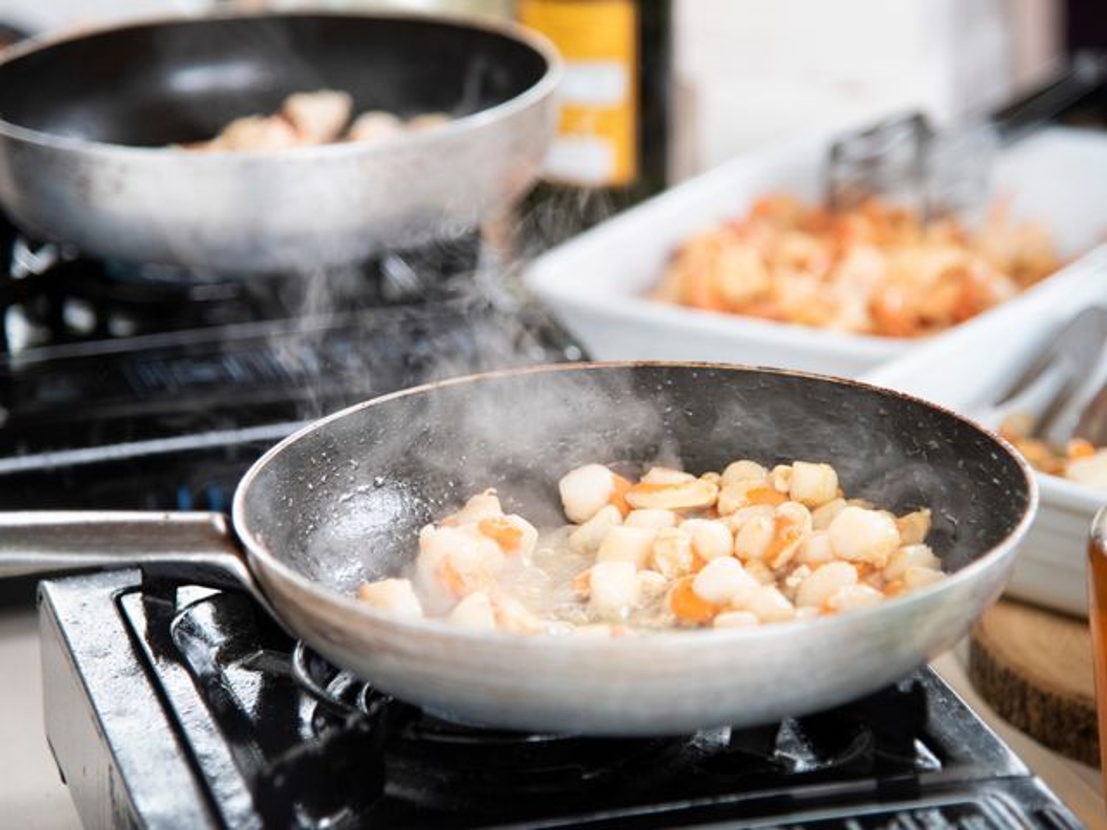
Operator: Report the longest visible dimension of the pan rim at (654, 637).
Options: 393 mm | 254 mm
Robot: 254 mm
Operator: what depth is the pan rim at (654, 637) at
Options: 474 mm | 846 mm
Robot: 846 mm
Operator: What would a ruler say the metal pan interior at (625, 426) is, lengthwise?
Options: 295 mm | 144 mm
Robot: 295 mm
Operator: Where along the depth axis is the metal pan interior at (625, 426), counting from the camera?
Options: 277 mm | 2055 mm | 1053 mm | 540 mm
Robot: 1053 mm
